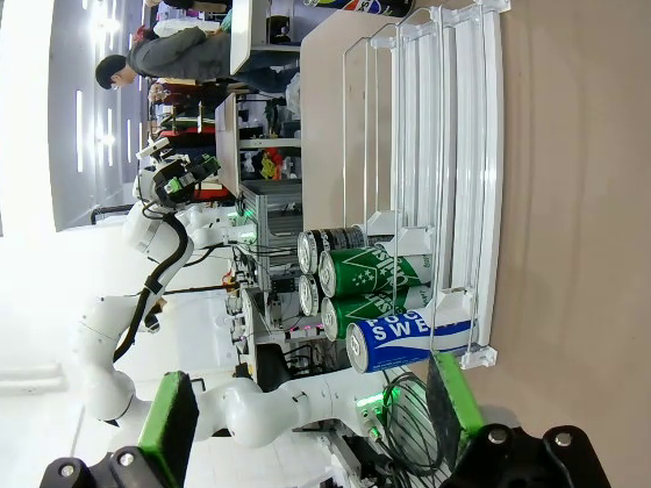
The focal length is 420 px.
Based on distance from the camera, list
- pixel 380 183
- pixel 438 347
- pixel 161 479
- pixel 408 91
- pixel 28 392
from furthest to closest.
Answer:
pixel 28 392 → pixel 380 183 → pixel 408 91 → pixel 438 347 → pixel 161 479

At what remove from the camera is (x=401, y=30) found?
48.1 cm

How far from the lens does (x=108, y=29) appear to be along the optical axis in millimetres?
4953

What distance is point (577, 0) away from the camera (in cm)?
25.9

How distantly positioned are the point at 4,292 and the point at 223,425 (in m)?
3.977

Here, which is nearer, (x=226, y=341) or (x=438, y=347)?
(x=438, y=347)

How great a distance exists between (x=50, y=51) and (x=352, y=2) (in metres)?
4.170

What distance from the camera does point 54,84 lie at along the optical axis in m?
3.414

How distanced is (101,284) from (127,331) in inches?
137.66

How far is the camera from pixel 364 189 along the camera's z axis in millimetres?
694

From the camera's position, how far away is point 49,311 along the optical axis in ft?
12.075

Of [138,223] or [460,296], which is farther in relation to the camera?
[138,223]

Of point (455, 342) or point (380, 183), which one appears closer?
point (455, 342)

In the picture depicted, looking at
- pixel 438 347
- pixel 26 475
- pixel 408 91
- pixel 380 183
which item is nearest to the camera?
pixel 438 347

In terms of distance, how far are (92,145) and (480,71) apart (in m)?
5.526

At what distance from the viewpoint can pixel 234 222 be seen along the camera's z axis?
2.898 metres

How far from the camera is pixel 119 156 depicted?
606.5 centimetres

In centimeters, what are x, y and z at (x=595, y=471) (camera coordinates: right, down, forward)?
(6.8, 5.6, 8.0)

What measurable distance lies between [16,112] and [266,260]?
9.659ft

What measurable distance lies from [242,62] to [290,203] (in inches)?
52.96

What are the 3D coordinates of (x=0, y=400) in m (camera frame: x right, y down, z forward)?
(-3.616, 1.682, 3.462)

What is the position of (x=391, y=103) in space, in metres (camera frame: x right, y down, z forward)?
(0.093, -0.200, 0.577)

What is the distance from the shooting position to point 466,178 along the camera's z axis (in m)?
0.428
